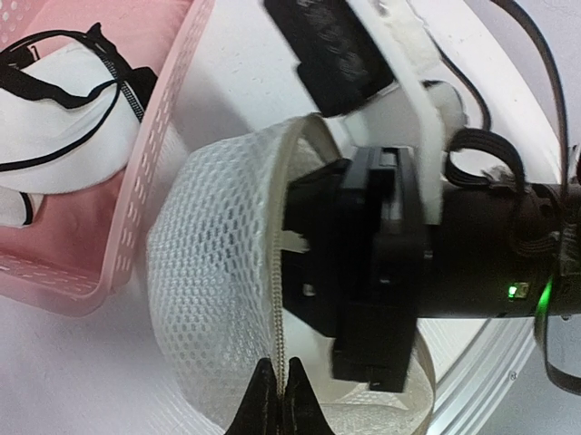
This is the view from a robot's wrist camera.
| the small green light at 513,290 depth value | 8.4 cm |
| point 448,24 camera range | 36.3 cm |
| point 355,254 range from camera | 9.9 cm |
